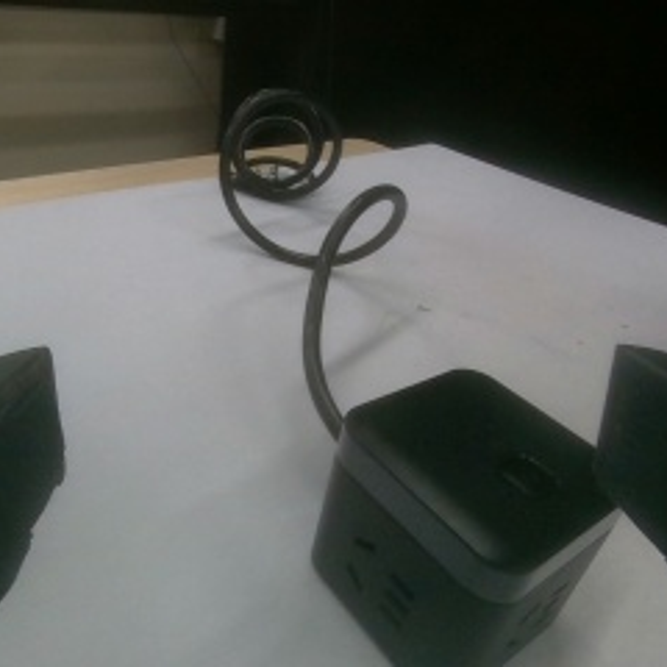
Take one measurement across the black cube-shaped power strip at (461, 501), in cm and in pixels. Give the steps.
Physical size ~ 7.8 cm
Edge pixels: (372, 635), (526, 404)
Apparent size = sqrt((526 - 372)**2 + (635 - 404)**2) = 278 px
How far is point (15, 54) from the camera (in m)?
1.325
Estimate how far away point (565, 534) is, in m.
0.136
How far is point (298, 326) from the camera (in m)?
0.306
